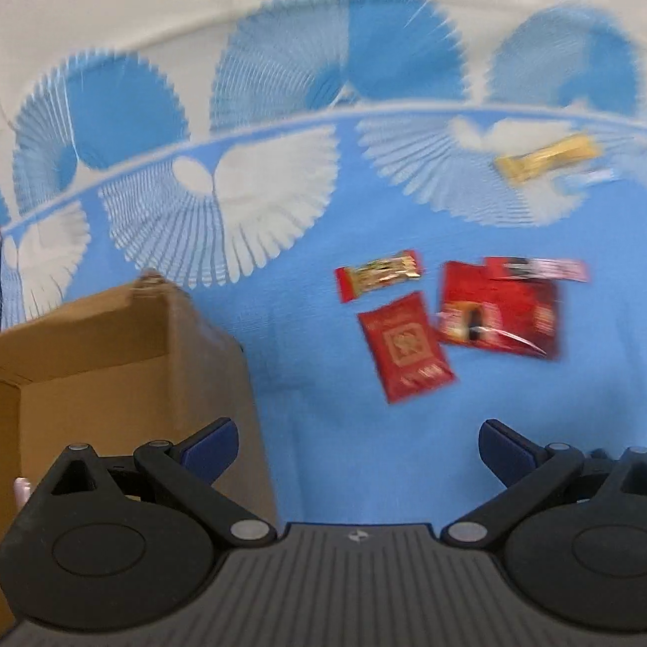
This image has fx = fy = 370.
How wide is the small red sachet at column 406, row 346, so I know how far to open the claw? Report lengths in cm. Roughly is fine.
5
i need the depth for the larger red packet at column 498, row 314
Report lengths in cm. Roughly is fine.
29
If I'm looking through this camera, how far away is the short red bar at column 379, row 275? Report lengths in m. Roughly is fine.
0.31
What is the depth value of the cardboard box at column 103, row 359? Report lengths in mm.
248
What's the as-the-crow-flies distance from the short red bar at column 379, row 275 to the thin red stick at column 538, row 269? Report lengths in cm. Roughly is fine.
14
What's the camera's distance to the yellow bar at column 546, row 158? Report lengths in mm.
311
